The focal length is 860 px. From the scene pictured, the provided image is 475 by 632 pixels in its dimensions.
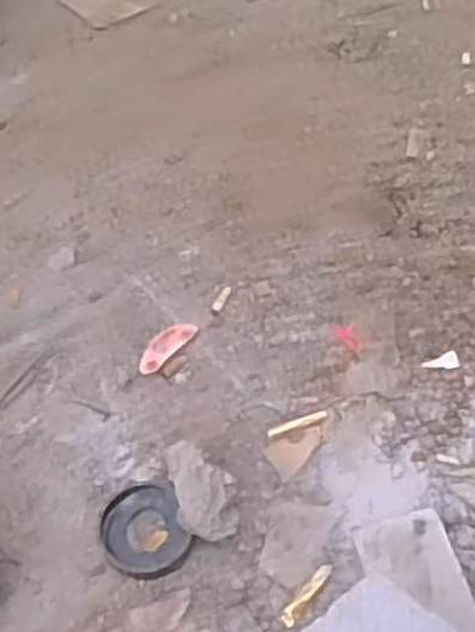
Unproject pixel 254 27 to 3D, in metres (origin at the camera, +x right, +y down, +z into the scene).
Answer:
(0.024, -0.401, 1.214)

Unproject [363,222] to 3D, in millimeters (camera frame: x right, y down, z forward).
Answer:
(139, -103, 954)

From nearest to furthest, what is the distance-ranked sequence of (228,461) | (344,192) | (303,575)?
(303,575) → (228,461) → (344,192)

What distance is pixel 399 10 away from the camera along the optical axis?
121.2 centimetres

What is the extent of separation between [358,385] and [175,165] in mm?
386

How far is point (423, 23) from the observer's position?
118.9 cm

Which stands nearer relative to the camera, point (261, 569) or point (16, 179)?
point (261, 569)

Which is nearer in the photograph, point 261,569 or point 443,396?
point 261,569

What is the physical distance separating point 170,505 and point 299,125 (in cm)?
53.0

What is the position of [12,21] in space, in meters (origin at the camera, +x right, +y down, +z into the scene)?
(-0.325, -0.424, 1.253)

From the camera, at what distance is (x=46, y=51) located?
120.1cm

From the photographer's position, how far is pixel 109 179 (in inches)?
41.04

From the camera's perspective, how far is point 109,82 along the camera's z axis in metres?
1.16

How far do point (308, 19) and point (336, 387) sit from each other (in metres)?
0.62

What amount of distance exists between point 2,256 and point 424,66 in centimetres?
58.4

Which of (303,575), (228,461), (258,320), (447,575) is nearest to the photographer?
(447,575)

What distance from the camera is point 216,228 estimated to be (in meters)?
0.97

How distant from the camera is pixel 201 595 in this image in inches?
28.44

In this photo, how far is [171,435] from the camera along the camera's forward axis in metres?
0.83

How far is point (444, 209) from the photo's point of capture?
37.69 inches

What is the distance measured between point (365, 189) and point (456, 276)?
16.1 cm

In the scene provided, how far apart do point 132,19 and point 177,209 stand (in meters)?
0.40

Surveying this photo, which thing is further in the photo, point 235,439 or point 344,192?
point 344,192
